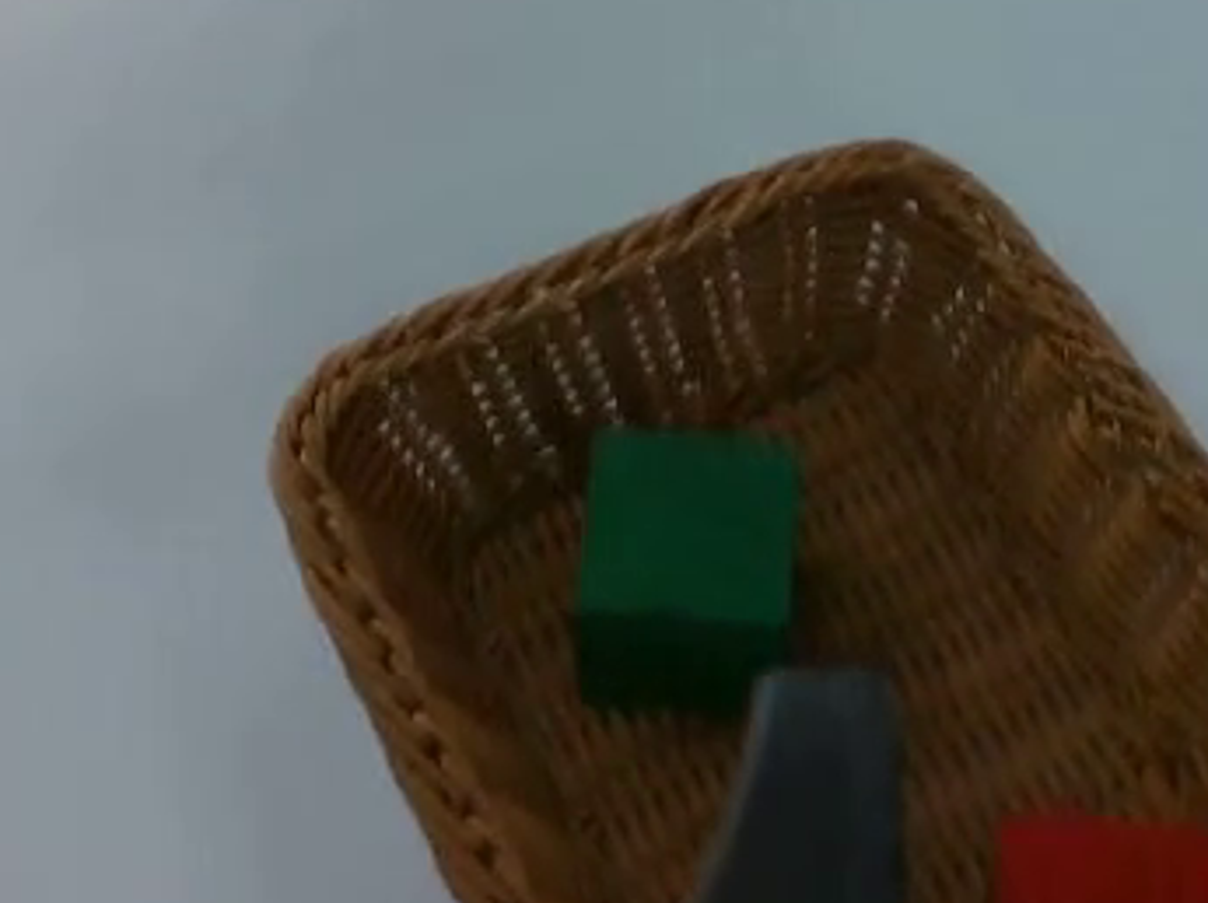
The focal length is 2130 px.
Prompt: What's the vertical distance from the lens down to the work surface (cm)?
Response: 48.6 centimetres

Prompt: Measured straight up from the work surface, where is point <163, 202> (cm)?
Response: 0.0 centimetres

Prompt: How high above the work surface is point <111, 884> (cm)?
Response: 0.0 centimetres

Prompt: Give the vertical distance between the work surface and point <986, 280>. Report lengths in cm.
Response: 5.5 centimetres

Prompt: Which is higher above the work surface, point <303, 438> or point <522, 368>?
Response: point <303, 438>

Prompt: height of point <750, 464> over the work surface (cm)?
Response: 6.0 centimetres

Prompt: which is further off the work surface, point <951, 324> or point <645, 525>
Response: point <645, 525>

